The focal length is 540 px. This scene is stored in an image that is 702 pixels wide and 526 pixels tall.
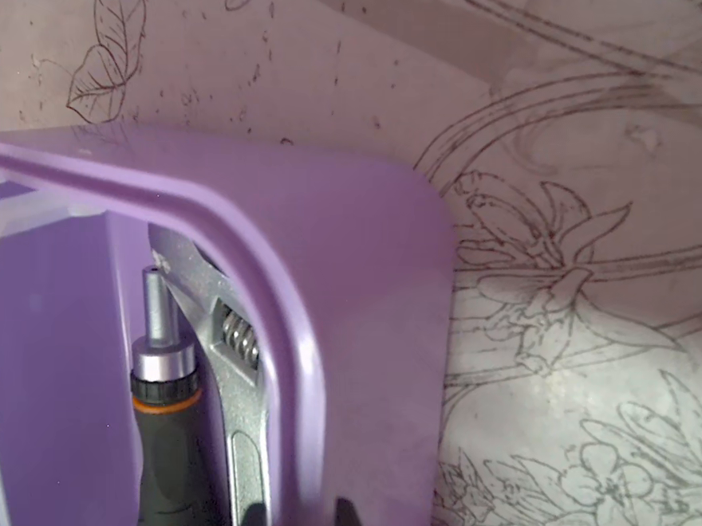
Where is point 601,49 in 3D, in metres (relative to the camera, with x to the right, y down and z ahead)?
(0.048, -0.039, 0.107)

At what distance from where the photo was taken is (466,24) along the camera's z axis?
0.387ft

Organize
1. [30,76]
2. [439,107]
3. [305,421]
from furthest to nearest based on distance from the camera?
1. [30,76]
2. [439,107]
3. [305,421]

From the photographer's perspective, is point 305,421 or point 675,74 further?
point 675,74

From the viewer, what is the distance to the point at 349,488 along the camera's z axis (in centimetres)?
9.8

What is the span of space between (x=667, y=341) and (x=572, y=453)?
3.4cm

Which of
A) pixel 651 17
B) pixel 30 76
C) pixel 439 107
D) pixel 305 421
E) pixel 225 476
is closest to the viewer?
pixel 305 421

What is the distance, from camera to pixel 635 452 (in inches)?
4.98

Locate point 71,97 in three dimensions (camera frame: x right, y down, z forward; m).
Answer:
(-0.112, -0.062, 0.202)

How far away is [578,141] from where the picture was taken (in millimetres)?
113

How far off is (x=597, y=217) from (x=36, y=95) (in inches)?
8.58

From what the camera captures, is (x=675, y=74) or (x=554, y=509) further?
(x=554, y=509)

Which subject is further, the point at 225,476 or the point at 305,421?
the point at 225,476

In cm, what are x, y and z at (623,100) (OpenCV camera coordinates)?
(5.2, -2.9, 10.8)

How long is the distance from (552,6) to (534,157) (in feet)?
0.09

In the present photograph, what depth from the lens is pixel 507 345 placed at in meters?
0.13

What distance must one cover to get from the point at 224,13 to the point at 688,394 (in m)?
0.14

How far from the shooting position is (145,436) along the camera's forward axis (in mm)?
167

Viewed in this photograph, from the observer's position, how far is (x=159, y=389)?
16.4 cm

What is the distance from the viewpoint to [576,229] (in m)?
0.12

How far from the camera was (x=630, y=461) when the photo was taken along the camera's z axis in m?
0.13

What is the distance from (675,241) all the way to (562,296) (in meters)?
0.02

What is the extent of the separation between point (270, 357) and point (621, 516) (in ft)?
0.33
